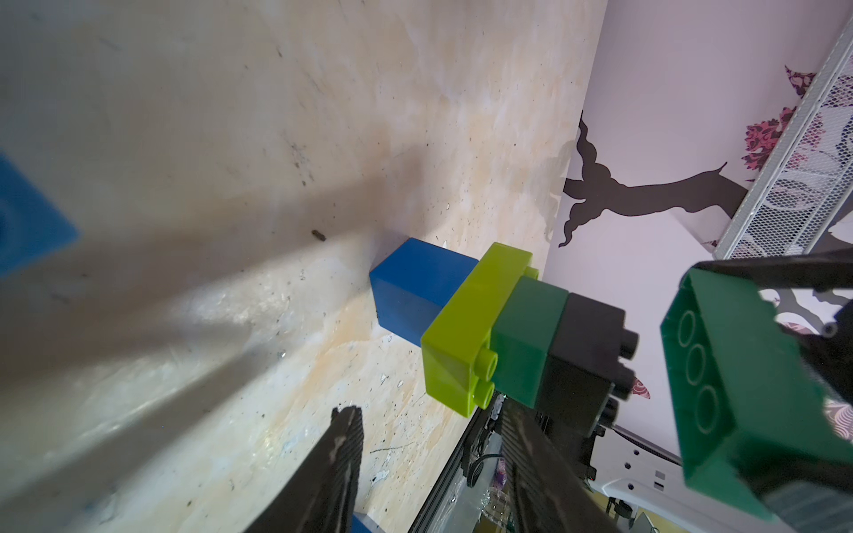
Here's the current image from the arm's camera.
Measured end to end, the dark green brick near (525, 326) is approximately 4.2 cm.
The camera's distance to the lime green brick near (460, 361) comes out to 9.5 cm.
As the crow flies, the lime green brick near (460, 361) to the dark green brick near (525, 326) is 2.6 cm.
